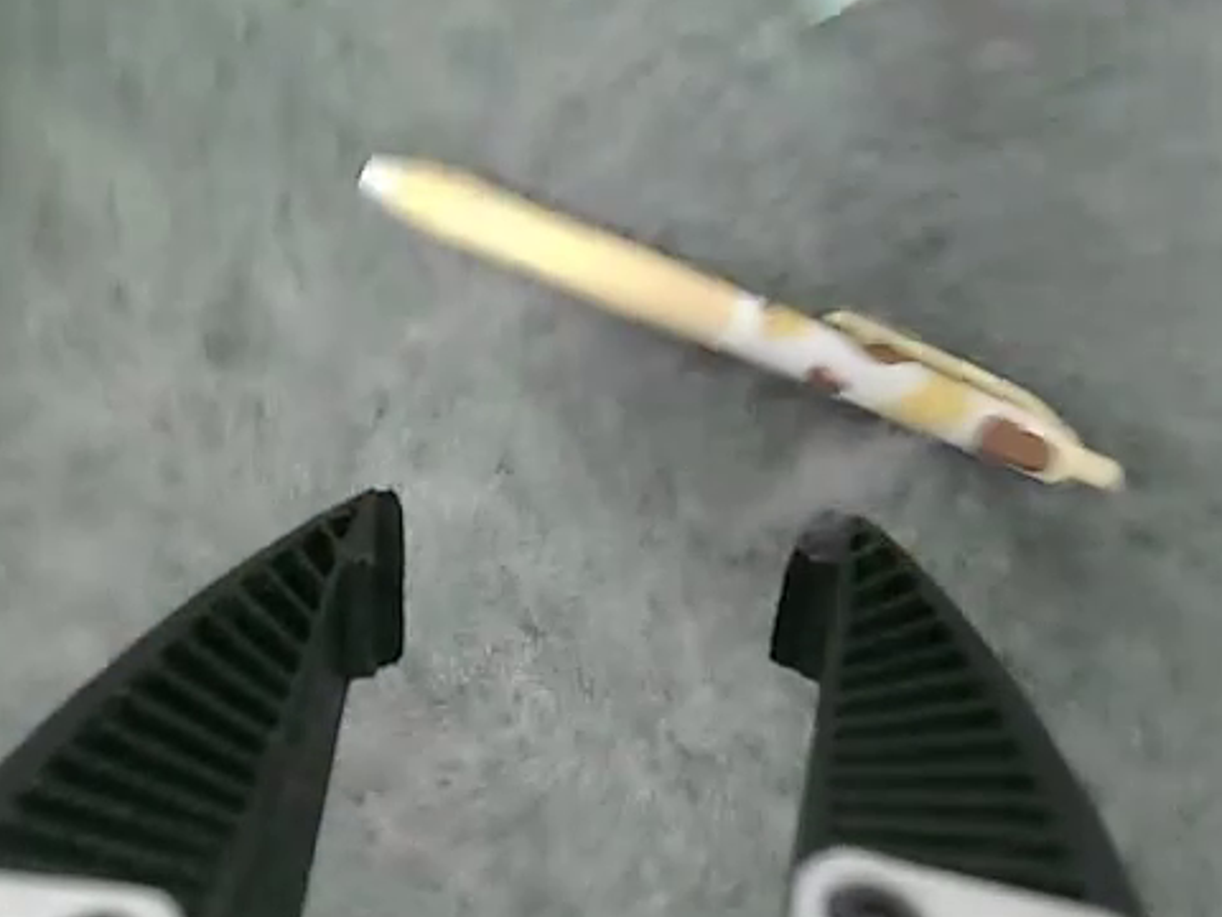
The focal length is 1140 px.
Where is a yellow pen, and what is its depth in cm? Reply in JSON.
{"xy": [726, 319], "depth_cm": 20.4}
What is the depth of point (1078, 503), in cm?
21.5
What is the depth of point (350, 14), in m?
0.208
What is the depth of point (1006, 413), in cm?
20.7
